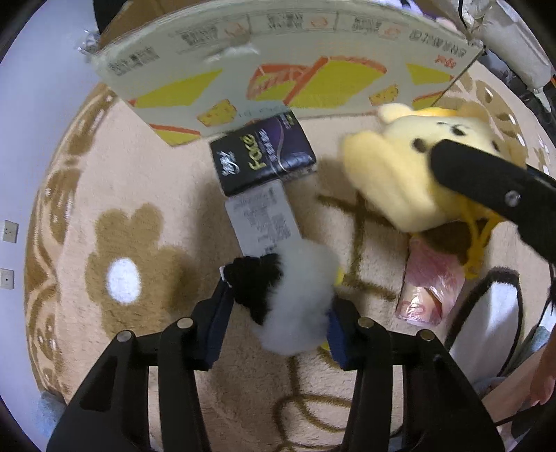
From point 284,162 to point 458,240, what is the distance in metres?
0.136

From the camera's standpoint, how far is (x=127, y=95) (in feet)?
0.269

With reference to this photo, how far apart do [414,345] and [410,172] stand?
0.070 m

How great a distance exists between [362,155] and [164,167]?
0.145 meters

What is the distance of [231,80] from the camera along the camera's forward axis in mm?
99

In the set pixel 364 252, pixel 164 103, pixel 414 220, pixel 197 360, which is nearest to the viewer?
pixel 197 360

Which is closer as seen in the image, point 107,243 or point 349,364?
point 349,364

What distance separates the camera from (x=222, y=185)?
132 millimetres

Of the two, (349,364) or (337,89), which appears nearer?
(349,364)

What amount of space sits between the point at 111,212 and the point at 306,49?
0.617ft

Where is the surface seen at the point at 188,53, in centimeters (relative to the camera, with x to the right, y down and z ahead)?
(-4.1, -8.3, 7.1)

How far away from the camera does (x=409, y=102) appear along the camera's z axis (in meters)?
0.135

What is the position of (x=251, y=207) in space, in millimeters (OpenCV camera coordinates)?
(-16, -13, 139)

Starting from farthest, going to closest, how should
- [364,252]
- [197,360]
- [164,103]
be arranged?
[364,252] → [164,103] → [197,360]

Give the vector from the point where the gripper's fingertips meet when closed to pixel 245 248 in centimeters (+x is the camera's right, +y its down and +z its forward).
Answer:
(-1.9, -2.1, 0.7)

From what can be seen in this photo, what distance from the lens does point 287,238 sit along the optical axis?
135mm

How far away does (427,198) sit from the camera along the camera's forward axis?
0.232 feet

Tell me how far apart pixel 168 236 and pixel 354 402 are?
14.6 cm

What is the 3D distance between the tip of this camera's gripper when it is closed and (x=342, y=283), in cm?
4.4

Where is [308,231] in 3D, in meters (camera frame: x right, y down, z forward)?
(0.022, 0.003, 0.140)

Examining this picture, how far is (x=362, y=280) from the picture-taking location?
132mm

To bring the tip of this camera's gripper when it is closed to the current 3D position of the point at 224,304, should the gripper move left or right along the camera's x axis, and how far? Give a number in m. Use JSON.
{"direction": "left", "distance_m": 0.023}

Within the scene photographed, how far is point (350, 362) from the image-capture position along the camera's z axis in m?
0.062

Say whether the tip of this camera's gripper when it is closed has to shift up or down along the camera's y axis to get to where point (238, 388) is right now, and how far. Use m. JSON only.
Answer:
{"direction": "down", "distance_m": 0.078}

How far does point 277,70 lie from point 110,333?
0.732 feet

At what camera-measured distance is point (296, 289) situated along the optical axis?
0.303ft

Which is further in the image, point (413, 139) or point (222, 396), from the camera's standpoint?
point (222, 396)
